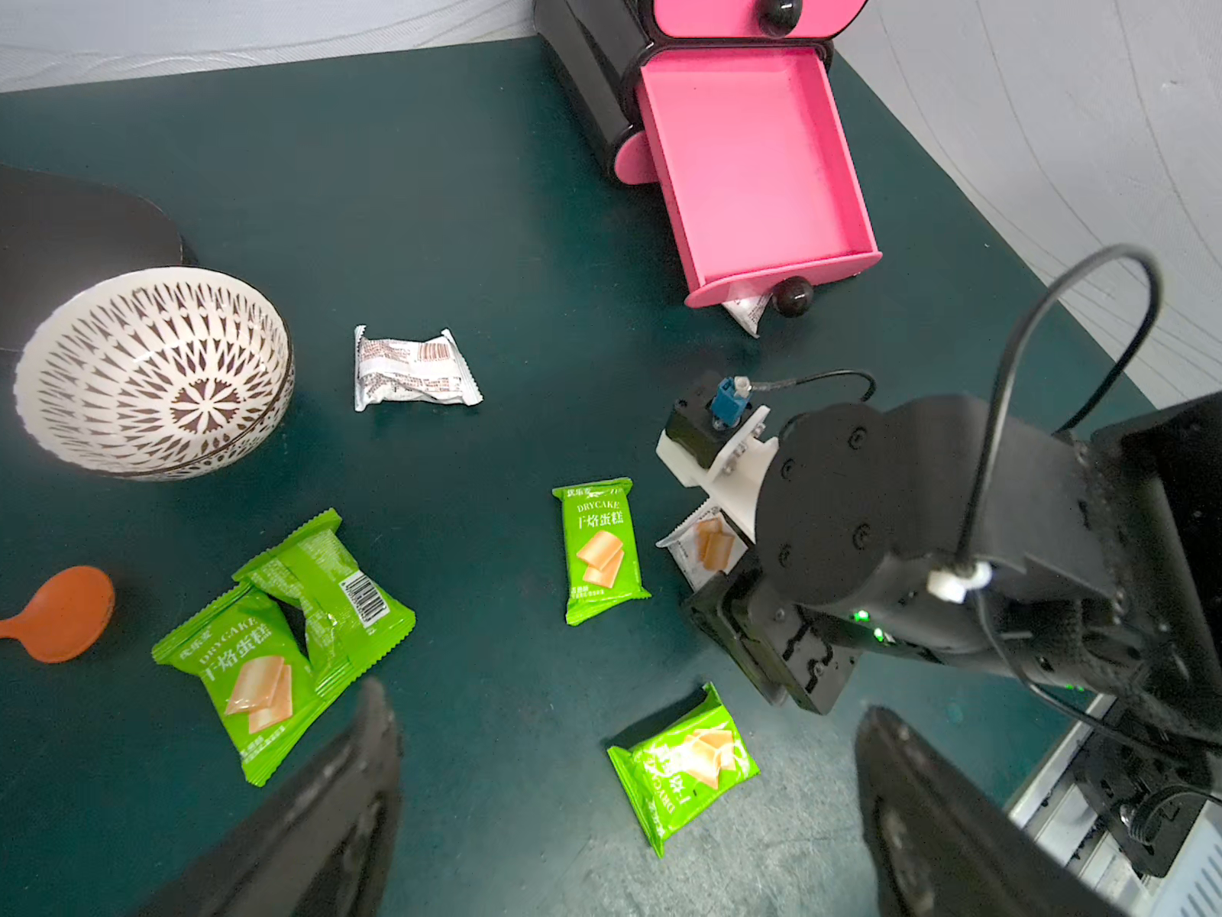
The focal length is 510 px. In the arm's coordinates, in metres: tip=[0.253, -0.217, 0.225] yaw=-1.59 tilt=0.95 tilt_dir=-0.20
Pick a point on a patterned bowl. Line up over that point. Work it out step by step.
Patterned bowl: at (152, 390)
Where the gripper would land: (538, 721)
Gap right in the image ≈ -0.226 m
Gap up in the image ≈ 0.157 m
Image right, in the arm's axes = (cos(yaw), sin(yaw)) = (cos(-1.59), sin(-1.59)) = (-0.019, -1.000)
Image up, in the arm's axes = (-sin(yaw), cos(yaw)) = (1.000, -0.019)
Move = gap right × image right + gap up × image up = -0.226 × (-0.019, -1.000) + 0.157 × (1.000, -0.019) = (0.161, 0.223) m
New position = tip + move = (0.253, -0.217) + (0.161, 0.223) = (0.414, 0.006) m
Length of the move = √(0.161² + 0.223²) = 0.275 m
Lined up before moving (within 0.02 m)? 0.275 ≥ 0.02, so no
